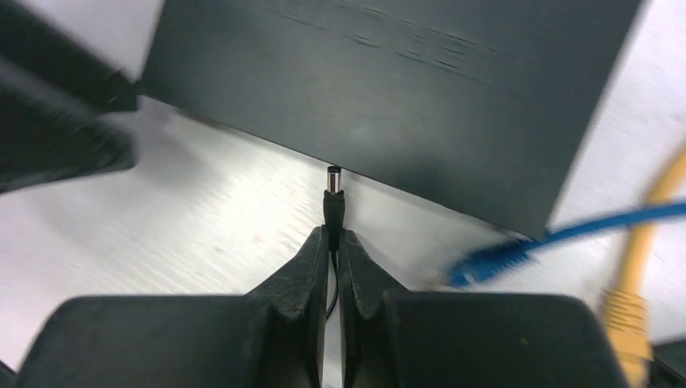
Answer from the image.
Along the camera's viewing axis, the spot at pixel column 211, row 181 is 159 mm out.
The spot at pixel column 287, row 275 and the spot at pixel column 421, row 156 sit about 62 mm from each other.
The real-world distance between the spot at pixel column 369, row 26 and the spot at pixel column 443, row 155 is approximately 52 mm.
The estimated distance from the spot at pixel column 211, row 181 to the spot at pixel column 584, row 246 is 160 mm.
Relative to the camera, the spot at pixel column 443, row 155 sits at a depth of 121 mm.
Seen from the camera, the spot at pixel column 369, row 26 lies at a depth of 122 mm.
